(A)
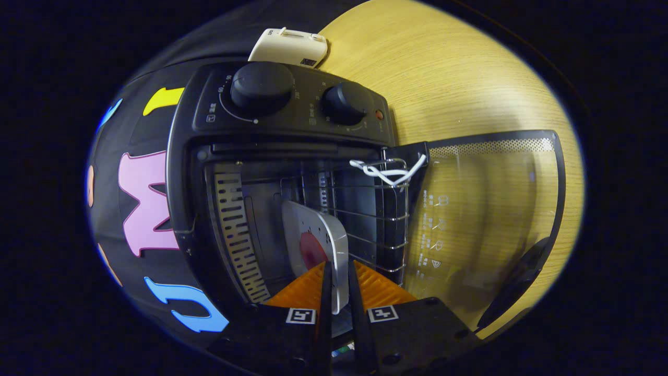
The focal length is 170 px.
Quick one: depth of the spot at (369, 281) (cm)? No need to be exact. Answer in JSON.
{"value_cm": 9}

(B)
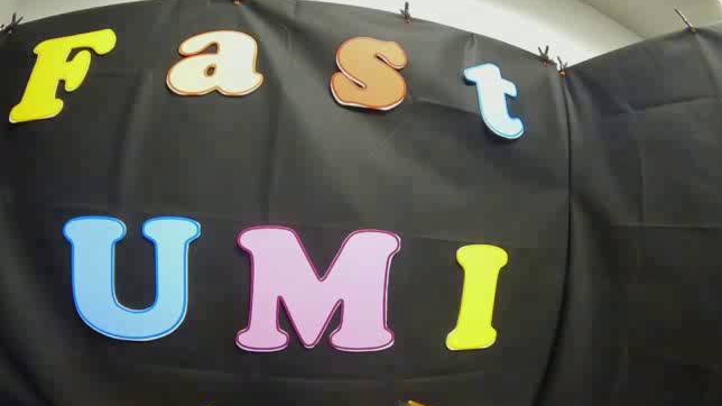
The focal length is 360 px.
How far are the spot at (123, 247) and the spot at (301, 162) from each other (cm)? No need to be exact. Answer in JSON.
{"value_cm": 44}

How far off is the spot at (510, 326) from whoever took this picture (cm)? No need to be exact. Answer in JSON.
{"value_cm": 84}

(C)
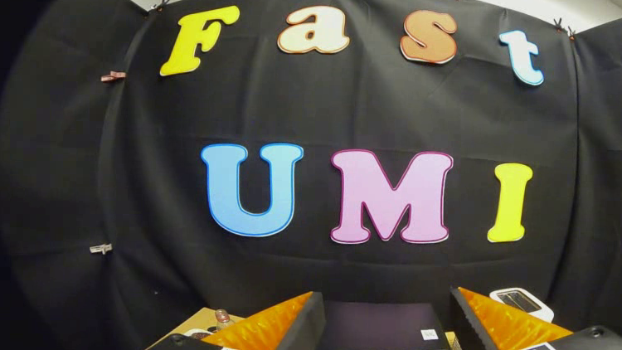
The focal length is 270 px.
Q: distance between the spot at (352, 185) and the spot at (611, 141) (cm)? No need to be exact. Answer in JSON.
{"value_cm": 97}

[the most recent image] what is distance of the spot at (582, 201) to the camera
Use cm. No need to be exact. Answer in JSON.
{"value_cm": 58}

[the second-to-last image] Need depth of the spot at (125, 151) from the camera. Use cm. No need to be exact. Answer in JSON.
{"value_cm": 68}

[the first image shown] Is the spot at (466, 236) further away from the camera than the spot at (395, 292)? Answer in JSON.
{"value": true}

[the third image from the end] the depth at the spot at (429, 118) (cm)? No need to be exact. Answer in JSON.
{"value_cm": 14}

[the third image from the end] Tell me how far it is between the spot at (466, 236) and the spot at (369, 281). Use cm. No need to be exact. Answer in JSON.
{"value_cm": 10}

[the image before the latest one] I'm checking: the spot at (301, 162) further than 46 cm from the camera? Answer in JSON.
{"value": true}

